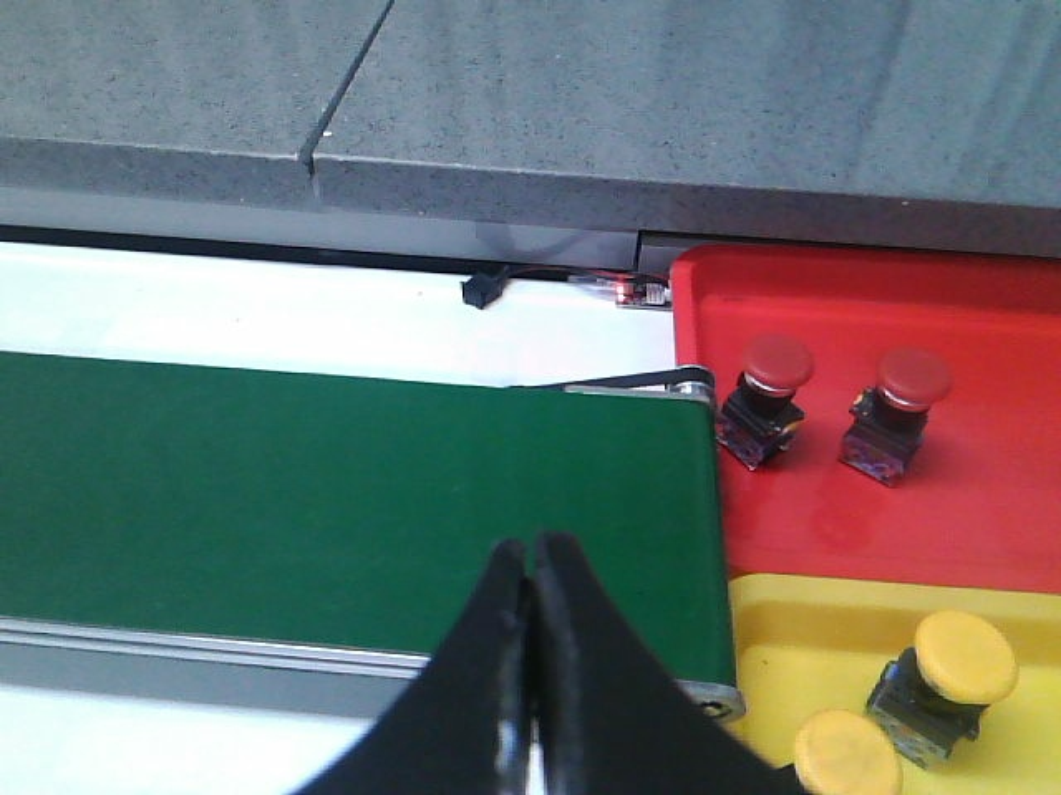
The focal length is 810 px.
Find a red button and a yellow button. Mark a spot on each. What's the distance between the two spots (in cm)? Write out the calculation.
Red button: pixel (915, 380), depth ≈ 42.6 cm
Yellow button: pixel (967, 661), depth ≈ 32.3 cm
Offset across the image ≈ 11.4 cm
Depth offset = 42.6 - 32.3 = 10.3 cm
Straight-line distance = √(offset across the image² + depth offset²) = √(11.4² + 10.3²) = 15.4 cm
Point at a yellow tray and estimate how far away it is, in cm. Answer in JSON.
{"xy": [816, 638], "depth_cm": 40.1}
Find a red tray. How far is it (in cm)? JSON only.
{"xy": [973, 512], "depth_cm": 46.0}
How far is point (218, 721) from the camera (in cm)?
38.0
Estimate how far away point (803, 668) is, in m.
0.399
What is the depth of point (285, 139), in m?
0.543
